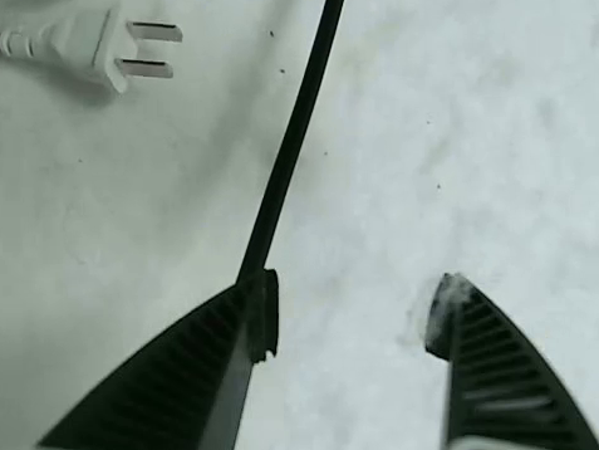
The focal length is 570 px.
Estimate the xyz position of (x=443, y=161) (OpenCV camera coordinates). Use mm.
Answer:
(46, -20, 180)

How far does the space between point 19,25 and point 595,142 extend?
0.603 ft

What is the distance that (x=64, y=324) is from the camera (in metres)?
0.180

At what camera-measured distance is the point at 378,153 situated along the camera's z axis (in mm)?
180

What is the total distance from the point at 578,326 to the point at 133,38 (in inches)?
6.57

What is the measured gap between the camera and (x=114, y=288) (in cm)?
18.0

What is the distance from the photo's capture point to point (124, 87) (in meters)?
0.174

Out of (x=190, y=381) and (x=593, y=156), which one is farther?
(x=593, y=156)

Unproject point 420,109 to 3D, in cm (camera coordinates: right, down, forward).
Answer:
(3.8, -3.6, 17.9)

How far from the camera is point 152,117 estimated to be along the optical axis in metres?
0.177

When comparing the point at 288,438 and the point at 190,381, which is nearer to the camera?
the point at 190,381

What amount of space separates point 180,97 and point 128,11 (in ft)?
0.099

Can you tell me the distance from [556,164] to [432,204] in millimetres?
41

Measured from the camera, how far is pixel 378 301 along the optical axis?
182 millimetres

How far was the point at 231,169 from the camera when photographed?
179 millimetres

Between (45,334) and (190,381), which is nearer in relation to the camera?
(190,381)

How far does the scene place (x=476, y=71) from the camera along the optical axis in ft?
0.588
